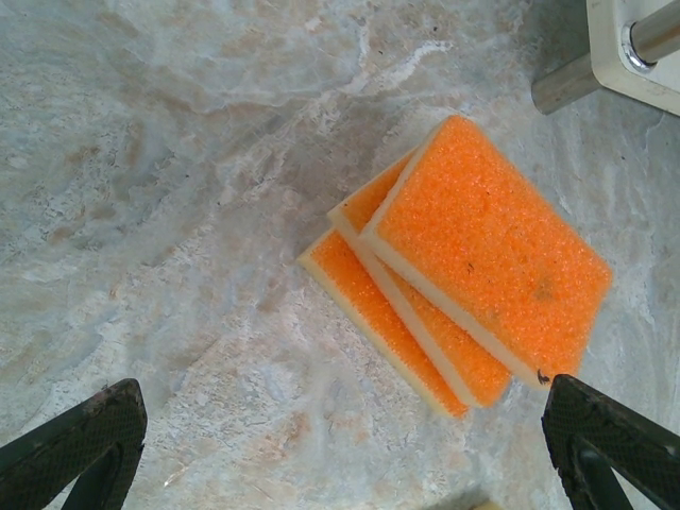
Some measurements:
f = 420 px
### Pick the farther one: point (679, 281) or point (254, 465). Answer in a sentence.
I think point (679, 281).

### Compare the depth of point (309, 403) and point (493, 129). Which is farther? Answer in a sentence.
I'd go with point (493, 129).

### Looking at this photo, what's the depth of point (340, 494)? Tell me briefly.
Looks like 19.8 centimeters.

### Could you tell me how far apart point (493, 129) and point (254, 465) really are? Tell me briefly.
Looks like 24.2 centimeters.

